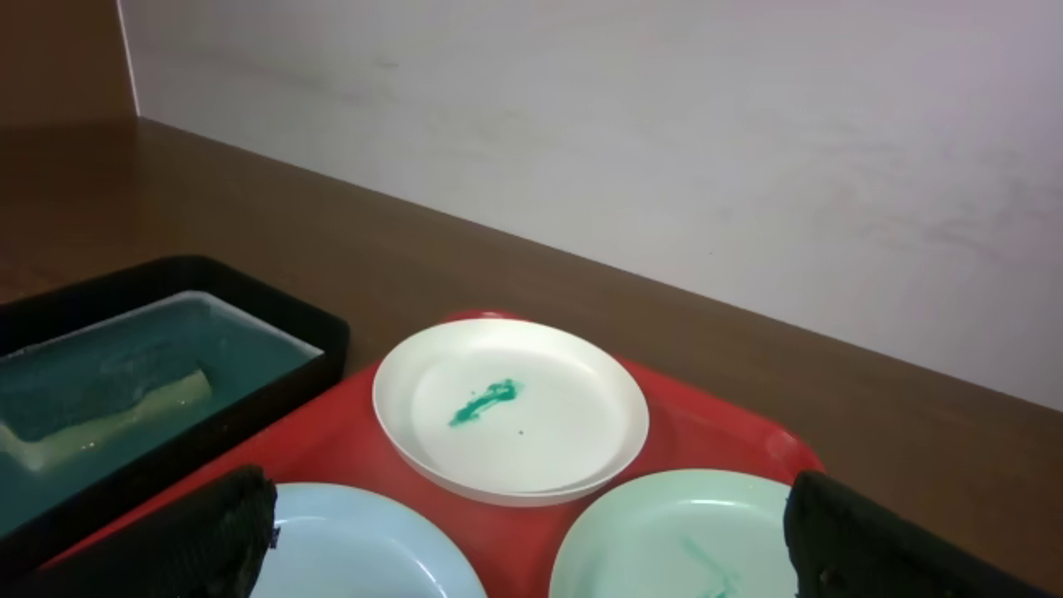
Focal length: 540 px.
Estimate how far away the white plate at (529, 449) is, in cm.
36.9
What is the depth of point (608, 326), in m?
0.532
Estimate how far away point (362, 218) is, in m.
0.678
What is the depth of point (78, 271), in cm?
46.5
